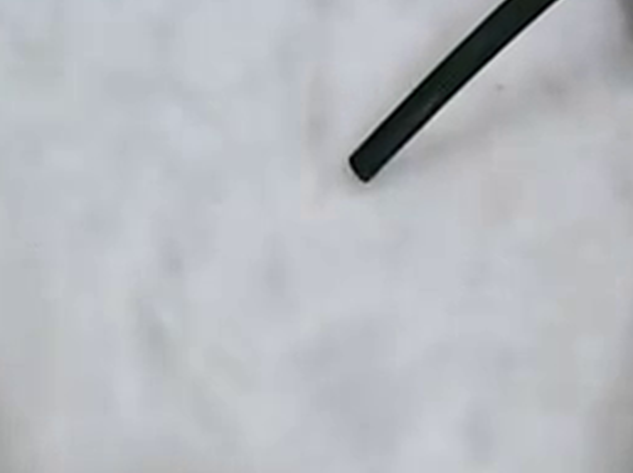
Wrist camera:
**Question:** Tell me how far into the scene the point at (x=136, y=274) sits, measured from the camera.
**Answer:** It's about 15.5 centimetres away.

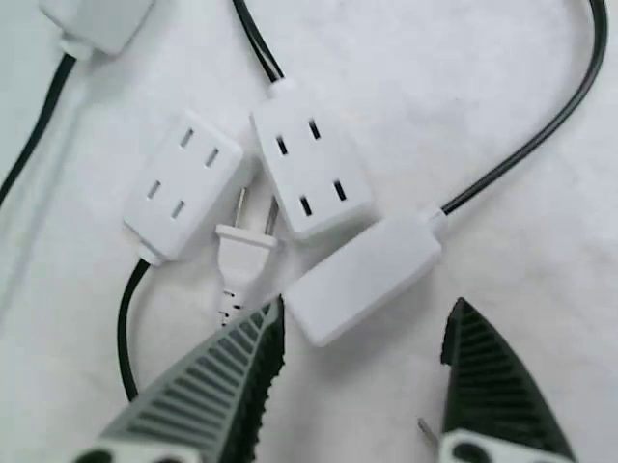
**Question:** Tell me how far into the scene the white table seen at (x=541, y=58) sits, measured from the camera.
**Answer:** It's about 13.1 centimetres away.

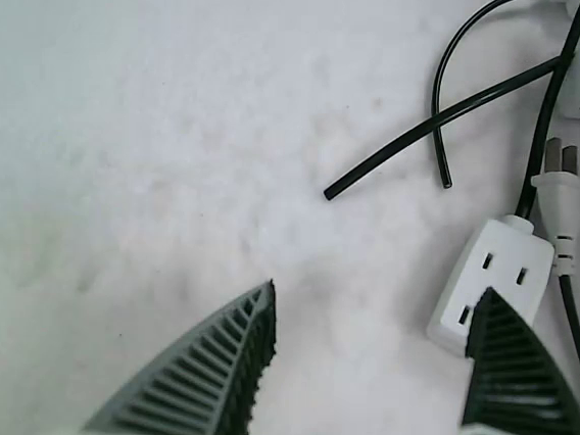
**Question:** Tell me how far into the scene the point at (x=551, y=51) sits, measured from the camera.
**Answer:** It's about 18.5 centimetres away.

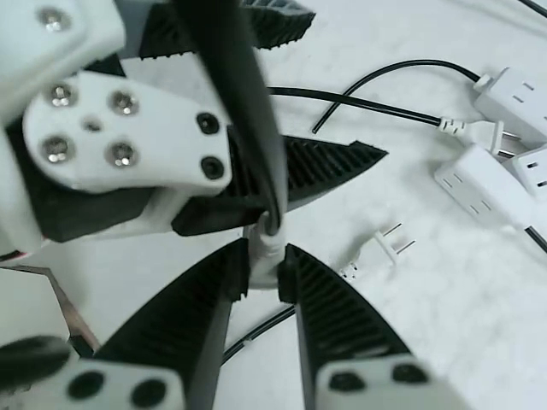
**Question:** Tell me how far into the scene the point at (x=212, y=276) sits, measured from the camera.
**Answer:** It's about 11.3 centimetres away.

